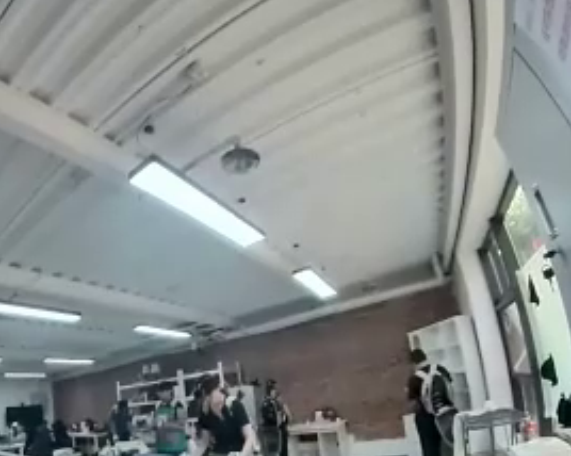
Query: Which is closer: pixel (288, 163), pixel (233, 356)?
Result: pixel (288, 163)
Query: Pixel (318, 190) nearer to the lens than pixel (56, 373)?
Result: Yep
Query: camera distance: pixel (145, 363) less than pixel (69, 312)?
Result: Nope
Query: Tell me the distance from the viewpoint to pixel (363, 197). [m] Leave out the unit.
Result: 2.98
